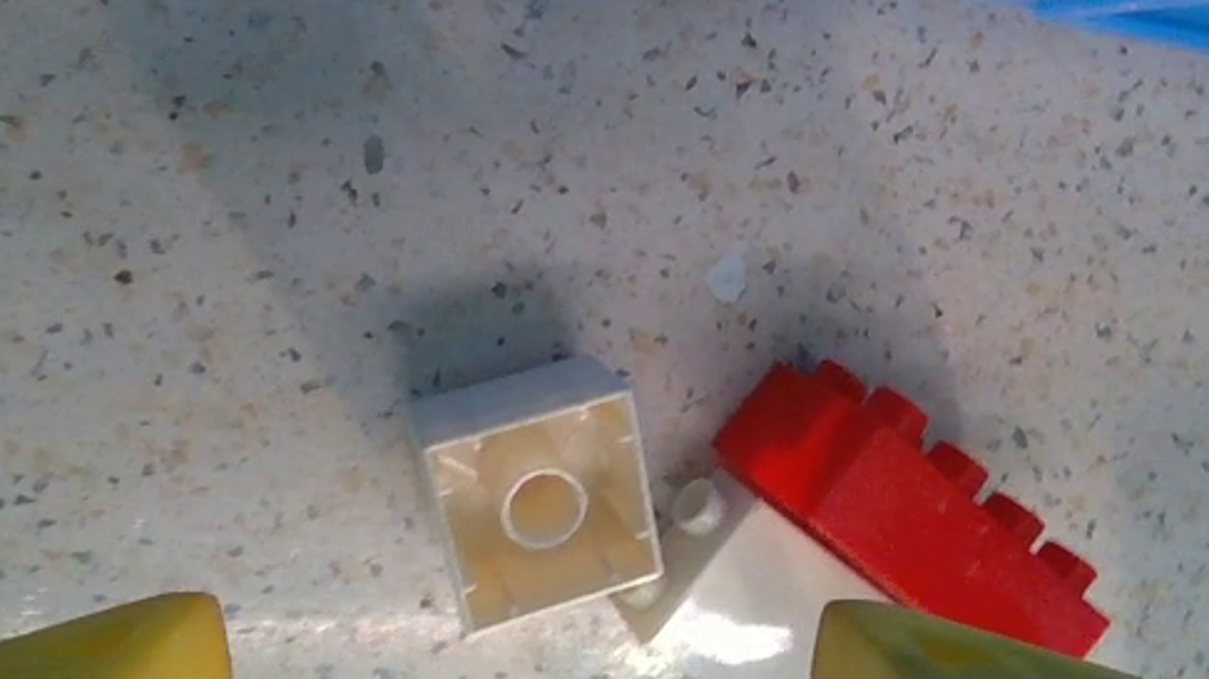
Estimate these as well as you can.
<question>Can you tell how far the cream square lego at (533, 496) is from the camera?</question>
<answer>14.2 centimeters</answer>
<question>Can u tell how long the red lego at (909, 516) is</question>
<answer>7.1 centimeters</answer>
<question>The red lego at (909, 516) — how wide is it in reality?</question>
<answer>2.5 centimeters</answer>
